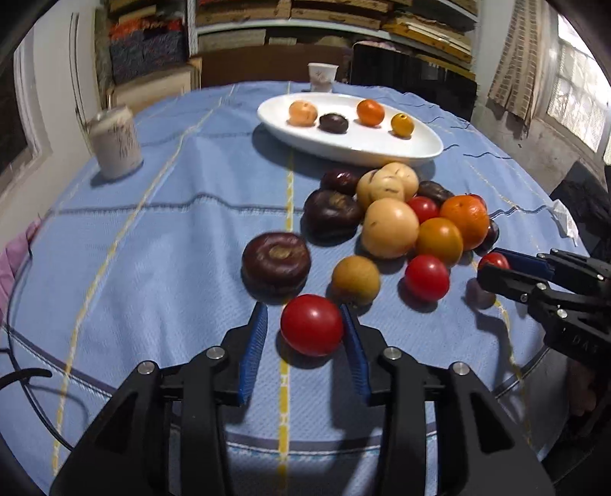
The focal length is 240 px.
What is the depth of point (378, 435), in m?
0.084
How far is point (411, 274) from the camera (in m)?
0.130
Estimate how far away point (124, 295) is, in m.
0.124
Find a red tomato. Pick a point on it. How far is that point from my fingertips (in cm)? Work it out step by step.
Where the fingertips would meet: pixel (301, 312), depth ≈ 13.1 cm
Red tomato: pixel (312, 325), depth ≈ 10.0 cm
Forward = object depth − fingertip depth = 10.0 − 13.1 = -3.1 cm
Right of the fingertips ≈ 0.5 cm
Down from the fingertips ≈ -0.2 cm
Total distance = √(forward² + right² + down²) = √((-3.1)² + 0.5² + (-0.2)²) = 3.1 cm
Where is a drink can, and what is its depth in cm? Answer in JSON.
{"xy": [115, 143], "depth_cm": 18.9}
